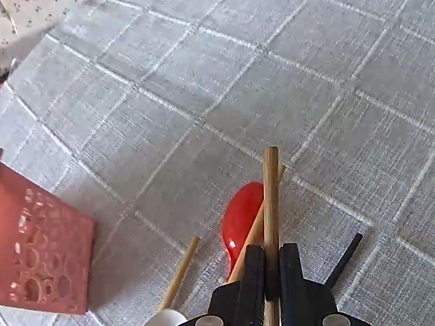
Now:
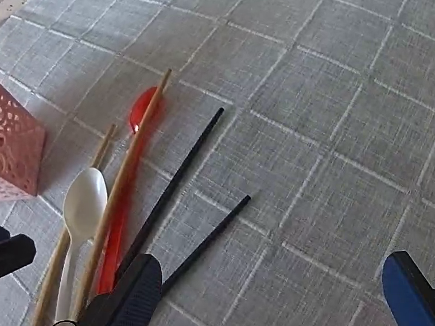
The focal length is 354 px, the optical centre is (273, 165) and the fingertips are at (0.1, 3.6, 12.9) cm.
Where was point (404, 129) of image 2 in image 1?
out of view
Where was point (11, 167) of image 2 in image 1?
[51, 288]
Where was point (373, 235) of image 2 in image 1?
out of view
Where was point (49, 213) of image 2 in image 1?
out of view
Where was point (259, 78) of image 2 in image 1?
[406, 187]
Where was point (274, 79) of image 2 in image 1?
[426, 190]
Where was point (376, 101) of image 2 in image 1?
out of view
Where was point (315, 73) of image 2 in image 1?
out of view
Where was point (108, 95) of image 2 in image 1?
[185, 186]
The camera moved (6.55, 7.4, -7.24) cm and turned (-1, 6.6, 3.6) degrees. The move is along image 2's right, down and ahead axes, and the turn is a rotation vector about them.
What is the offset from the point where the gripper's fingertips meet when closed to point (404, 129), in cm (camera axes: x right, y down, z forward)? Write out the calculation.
Match in image 1: out of view, so can't triangulate
Depth by eye ≈ 24.7 cm
Right of the camera ≈ 9.6 cm
Down from the camera ≈ -2.6 cm
From the fingertips = (right, down, depth) − fingertips = (9.6, -2.6, 24.7) − (0.1, 3.6, 12.9) = (9.5, -6.2, 11.8) cm
Between the fingers? no
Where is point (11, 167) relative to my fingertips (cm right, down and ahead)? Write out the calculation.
Match in image 1: (51, 288)
Lens distortion: too large to triangulate
Depth by eye ≈ 22.0 cm
Right of the camera ≈ -20.4 cm
Down from the camera ≈ 0.2 cm
From the fingertips = (right, down, depth) − fingertips = (-20.4, 0.2, 22.0) − (0.1, 3.6, 12.9) = (-20.5, -3.4, 9.1) cm
Between the fingers? no
